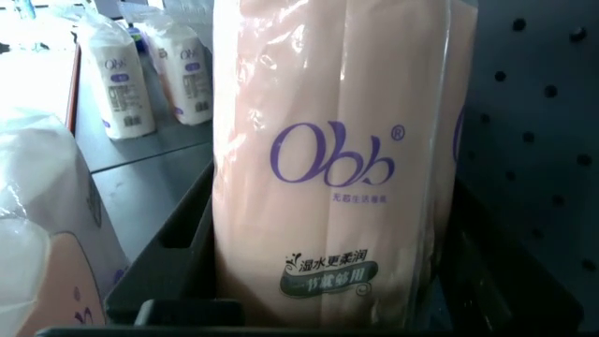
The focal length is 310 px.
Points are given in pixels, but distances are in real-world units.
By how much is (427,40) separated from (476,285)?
0.062 meters

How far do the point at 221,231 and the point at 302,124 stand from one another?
0.121ft

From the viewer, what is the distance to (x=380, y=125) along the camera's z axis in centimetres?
7.1

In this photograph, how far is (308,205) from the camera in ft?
0.242

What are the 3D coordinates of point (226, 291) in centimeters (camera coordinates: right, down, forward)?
(-2.0, 3.4, 8.4)

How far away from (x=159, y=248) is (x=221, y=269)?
1.7cm

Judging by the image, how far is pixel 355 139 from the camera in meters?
0.071

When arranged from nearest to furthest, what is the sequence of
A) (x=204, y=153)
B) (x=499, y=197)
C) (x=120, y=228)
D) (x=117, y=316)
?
(x=117, y=316), (x=499, y=197), (x=120, y=228), (x=204, y=153)

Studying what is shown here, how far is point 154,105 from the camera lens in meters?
0.642

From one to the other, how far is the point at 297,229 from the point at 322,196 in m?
0.011

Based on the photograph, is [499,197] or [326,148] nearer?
[326,148]

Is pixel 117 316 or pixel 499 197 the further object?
pixel 499 197

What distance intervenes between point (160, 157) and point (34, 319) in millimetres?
440

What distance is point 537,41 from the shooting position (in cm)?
16.0

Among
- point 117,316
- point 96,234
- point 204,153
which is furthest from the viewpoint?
point 204,153

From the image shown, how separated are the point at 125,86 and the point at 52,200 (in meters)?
0.403

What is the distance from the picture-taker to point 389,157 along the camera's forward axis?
7.4 cm

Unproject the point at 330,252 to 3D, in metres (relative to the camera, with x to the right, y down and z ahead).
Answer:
(0.007, 0.021, 0.076)

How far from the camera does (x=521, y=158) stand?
0.610 ft

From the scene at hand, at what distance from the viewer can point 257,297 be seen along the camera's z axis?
80 millimetres

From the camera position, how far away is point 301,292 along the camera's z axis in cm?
7.8

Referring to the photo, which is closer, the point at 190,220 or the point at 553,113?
the point at 190,220

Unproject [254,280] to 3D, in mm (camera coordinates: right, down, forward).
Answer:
(-12, 29, 80)
